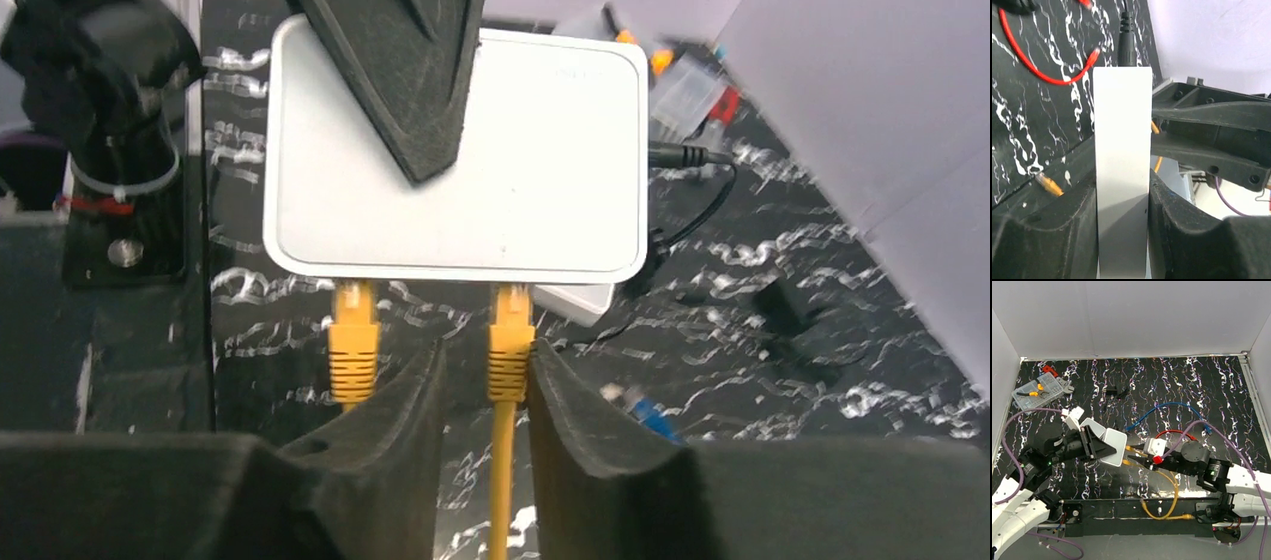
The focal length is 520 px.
Please report how much more distance separates the camera from the spot at (75, 323) than from the switch box @ (463, 157). In cm, please. A rough figure will do. Answer: 18
Please report how much more distance separates the camera from the spot at (901, 362) than from the spot at (441, 47). In cm, please. A rough figure will do. Answer: 39
Please report how much more distance separates the camera from the spot at (826, 382) than from the spot at (468, 210). In cm, please. A rough figure will do. Answer: 34
Please report how much more distance separates the camera from the spot at (671, 219) than from the spot at (41, 354). In cm, please. A rough figure will do. Answer: 24
Distance of the switch box @ (463, 157) relative to the spot at (671, 219) in cm? A rough figure will do. Answer: 45
What's the as-the-crow-flies distance from the spot at (826, 382) to the spot at (441, 47) in cm? A rough figure will do. Answer: 50
